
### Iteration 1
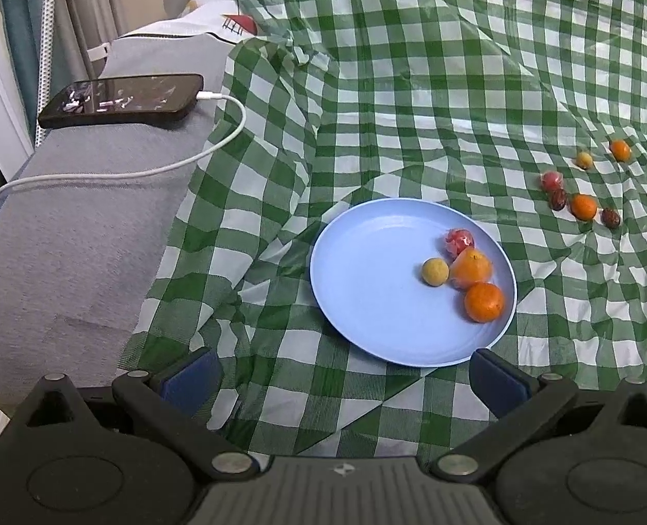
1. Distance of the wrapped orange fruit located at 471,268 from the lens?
About 34.8 cm.
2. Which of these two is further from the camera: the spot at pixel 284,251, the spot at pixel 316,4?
The spot at pixel 316,4.

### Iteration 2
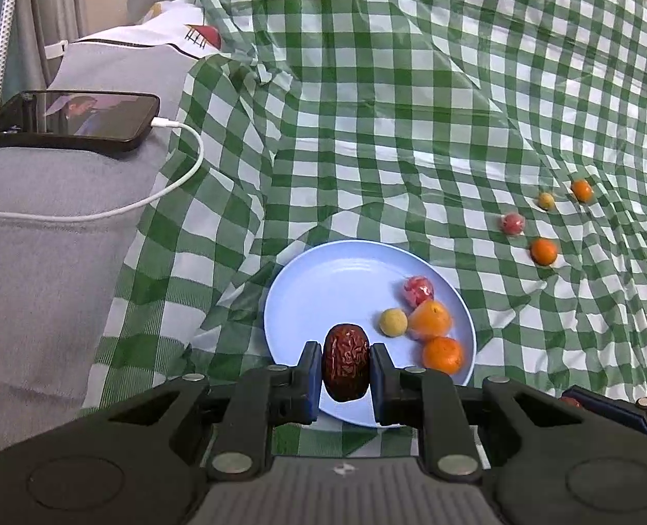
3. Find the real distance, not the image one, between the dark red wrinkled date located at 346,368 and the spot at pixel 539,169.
About 57.8 cm.
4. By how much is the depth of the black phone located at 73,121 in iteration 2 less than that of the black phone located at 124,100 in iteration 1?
4.5 cm.
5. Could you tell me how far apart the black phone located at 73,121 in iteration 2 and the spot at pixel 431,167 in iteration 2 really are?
About 48.6 cm.
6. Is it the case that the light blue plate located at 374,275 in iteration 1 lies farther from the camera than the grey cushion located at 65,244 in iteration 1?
Yep.
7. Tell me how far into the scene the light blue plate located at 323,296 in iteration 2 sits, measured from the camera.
About 37.7 cm.
